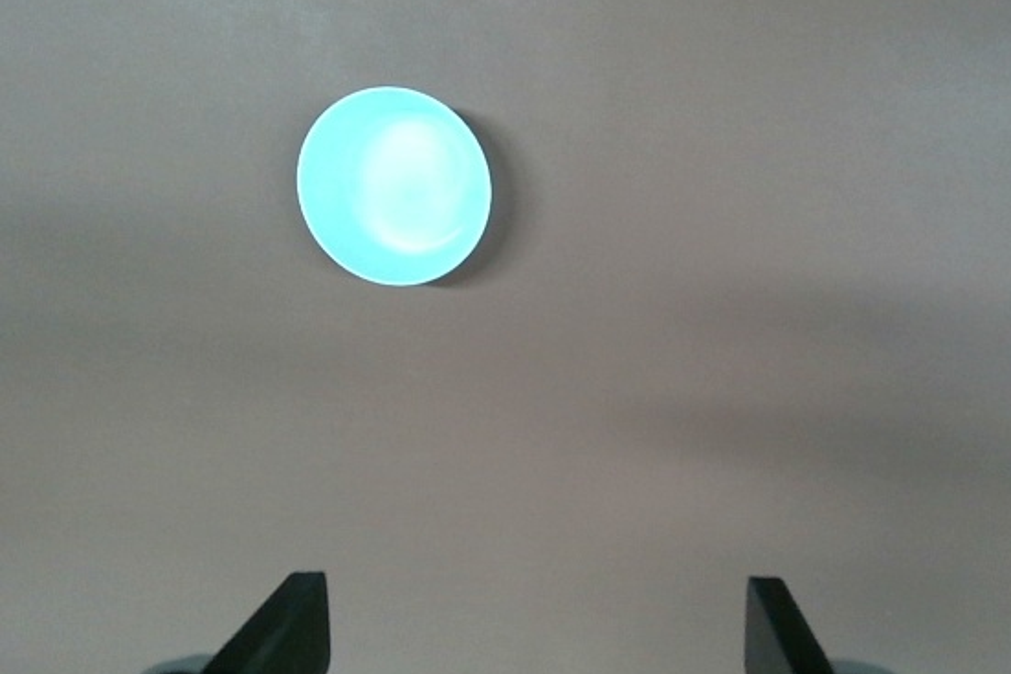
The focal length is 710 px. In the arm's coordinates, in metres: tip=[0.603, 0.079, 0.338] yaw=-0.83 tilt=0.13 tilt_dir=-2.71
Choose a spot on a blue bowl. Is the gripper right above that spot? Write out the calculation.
Blue bowl: at (395, 184)
Where the gripper would land: (590, 304)
Gap right in the image: about -0.128 m
Gap up in the image: about 0.083 m
Image right, in the arm's axes = (cos(yaw), sin(yaw)) = (cos(-0.83), sin(-0.83)) = (0.675, -0.738)
Image up, in the arm's axes = (-sin(yaw), cos(yaw)) = (0.738, 0.675)
Move = gap right * image right + gap up * image up = -0.128 * (0.675, -0.738) + 0.083 * (0.738, 0.675) = (-0.025, 0.150) m
Goal = tip + move = (0.603, 0.079) + (-0.025, 0.150) = (0.578, 0.229) m
Distance to move = sqrt((-0.025)^2 + 0.150^2) = 0.152 m
Lined up (within 0.02 m)? 0.152 >= 0.02, so no
